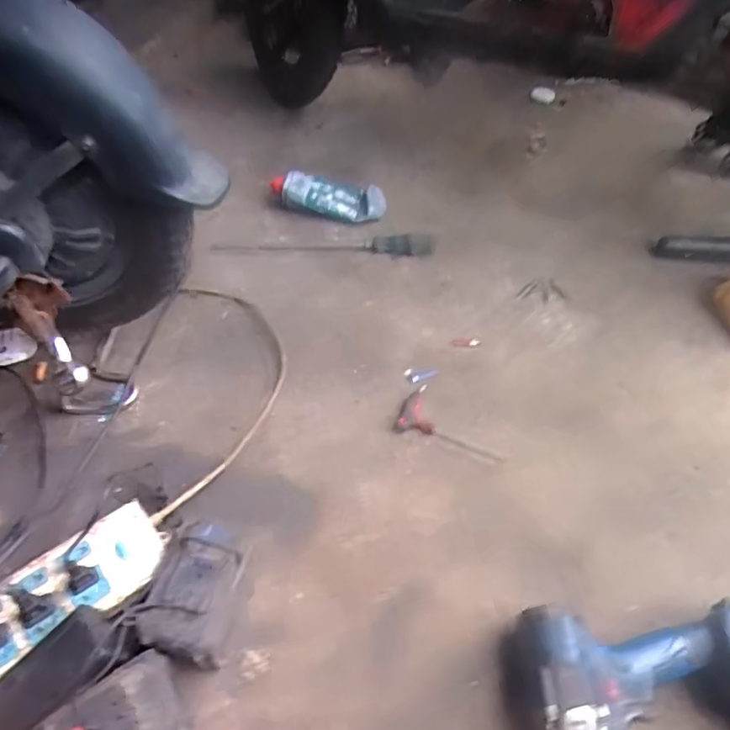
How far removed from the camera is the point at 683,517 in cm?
61.7

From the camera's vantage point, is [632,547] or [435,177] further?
[435,177]

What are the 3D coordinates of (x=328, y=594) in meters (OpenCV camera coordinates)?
(-0.036, 0.224, 0.563)

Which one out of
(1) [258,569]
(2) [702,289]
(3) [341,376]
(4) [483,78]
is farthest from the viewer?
(4) [483,78]

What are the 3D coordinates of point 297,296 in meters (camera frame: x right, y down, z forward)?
(-0.099, -0.100, 0.842)

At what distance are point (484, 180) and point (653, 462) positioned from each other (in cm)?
61.0

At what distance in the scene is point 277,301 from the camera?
84.0cm

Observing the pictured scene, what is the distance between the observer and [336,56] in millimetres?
1283

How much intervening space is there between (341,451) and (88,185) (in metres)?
0.380

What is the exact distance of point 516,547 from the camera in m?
0.593

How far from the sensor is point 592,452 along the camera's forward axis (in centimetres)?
67.4

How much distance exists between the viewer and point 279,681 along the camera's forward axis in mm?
513

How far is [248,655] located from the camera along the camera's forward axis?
52.2 cm

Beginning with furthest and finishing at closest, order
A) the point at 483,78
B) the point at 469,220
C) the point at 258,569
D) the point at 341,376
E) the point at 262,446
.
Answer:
the point at 483,78
the point at 469,220
the point at 341,376
the point at 262,446
the point at 258,569

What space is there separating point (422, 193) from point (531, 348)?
38.2cm

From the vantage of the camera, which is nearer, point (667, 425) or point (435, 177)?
point (667, 425)

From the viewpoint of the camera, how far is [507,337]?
2.584 feet

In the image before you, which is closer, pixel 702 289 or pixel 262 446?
pixel 262 446

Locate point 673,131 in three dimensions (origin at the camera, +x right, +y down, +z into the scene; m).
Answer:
(0.592, -0.448, 1.104)

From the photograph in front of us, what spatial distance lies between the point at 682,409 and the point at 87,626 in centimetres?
68.7

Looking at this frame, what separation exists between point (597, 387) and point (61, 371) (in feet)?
2.091

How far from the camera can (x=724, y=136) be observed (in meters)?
1.084

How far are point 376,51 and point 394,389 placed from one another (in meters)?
0.913
